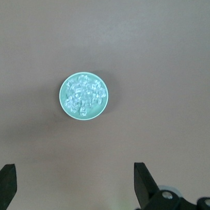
[INFO] the bowl seen at <63, 98> breadth: 0.136 metres
